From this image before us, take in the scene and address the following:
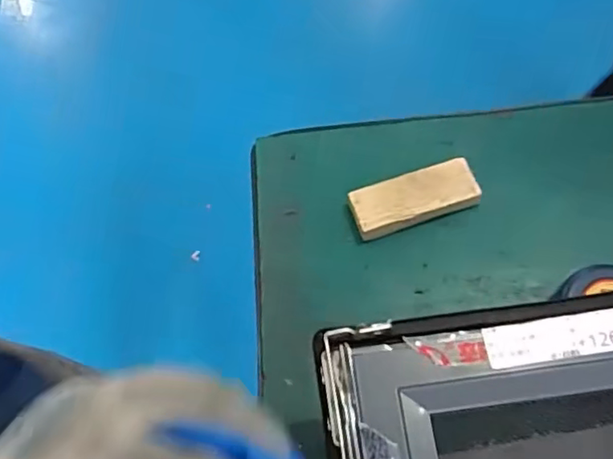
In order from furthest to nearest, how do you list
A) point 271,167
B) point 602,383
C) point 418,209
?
point 271,167 > point 418,209 > point 602,383

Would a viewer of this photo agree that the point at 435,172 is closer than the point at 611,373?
No

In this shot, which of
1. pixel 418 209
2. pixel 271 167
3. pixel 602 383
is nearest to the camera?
pixel 602 383

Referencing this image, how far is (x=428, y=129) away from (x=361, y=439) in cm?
29.6

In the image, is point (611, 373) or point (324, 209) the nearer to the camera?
point (611, 373)

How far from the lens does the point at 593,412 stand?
0.958 ft

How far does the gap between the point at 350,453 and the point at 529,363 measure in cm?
9.1

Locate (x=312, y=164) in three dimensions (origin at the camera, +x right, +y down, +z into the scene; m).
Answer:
(0.005, -0.054, 0.496)

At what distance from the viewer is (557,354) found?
0.899ft

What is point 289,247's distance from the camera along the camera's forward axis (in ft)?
1.538

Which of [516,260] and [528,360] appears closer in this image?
[528,360]

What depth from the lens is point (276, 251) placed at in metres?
0.467

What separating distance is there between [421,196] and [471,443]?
205 mm

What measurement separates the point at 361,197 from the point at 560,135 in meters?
0.176

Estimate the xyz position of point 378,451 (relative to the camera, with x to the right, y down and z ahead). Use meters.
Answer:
(0.031, 0.097, 0.264)

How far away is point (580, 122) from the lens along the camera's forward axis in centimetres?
48.4

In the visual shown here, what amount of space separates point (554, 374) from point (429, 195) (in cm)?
20.2

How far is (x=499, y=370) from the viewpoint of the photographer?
27.4 centimetres

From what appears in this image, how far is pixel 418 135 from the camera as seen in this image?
0.493 m

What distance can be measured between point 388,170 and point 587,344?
242 mm

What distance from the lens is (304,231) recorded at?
47.4 cm

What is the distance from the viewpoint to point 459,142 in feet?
1.605

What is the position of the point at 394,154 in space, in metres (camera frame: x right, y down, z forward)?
(0.072, -0.061, 0.490)
